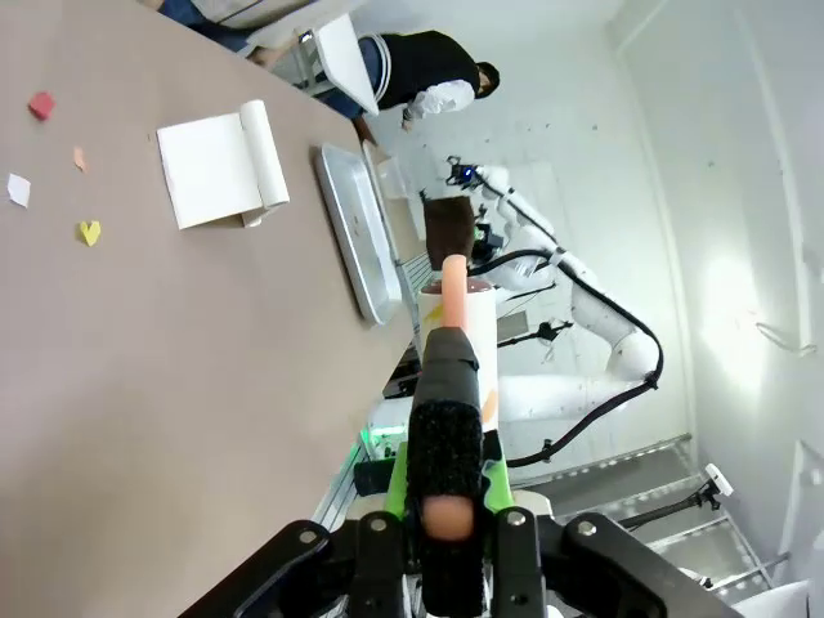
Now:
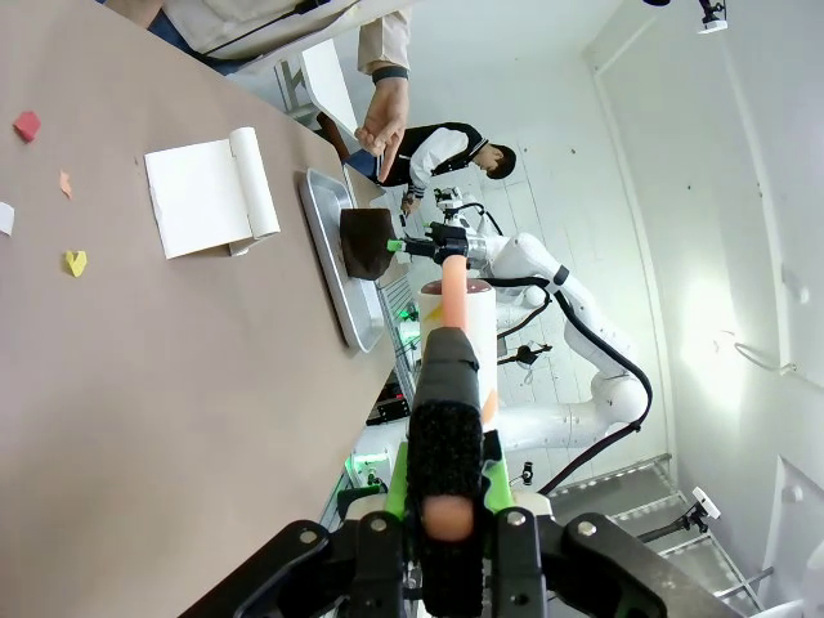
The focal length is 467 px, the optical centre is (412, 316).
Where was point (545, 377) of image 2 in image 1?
[567, 355]
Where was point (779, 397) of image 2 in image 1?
[799, 379]
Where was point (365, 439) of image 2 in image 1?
[382, 412]
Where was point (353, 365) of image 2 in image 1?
[369, 337]
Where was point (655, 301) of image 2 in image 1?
[677, 280]
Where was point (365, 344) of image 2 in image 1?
[380, 317]
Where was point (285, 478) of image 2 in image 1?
[296, 444]
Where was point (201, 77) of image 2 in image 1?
[213, 56]
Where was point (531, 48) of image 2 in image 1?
[550, 24]
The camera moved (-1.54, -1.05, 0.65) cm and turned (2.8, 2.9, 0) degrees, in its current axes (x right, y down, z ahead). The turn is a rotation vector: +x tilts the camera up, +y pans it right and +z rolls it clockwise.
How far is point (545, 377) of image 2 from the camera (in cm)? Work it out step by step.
Same point in image 1: (567, 355)
Lens distortion: small
Without the rotation = (567, 355) rotated by (-2.8, -2.9, 0) degrees = (542, 377)
Disparity in x = 542 − 545 = -3 px, too small to triangulate
Depth ≈ 386.8 cm
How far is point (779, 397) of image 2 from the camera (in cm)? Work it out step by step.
Same point in image 1: (799, 379)
Lens distortion: too large to triangulate
Depth ≈ 213.3 cm
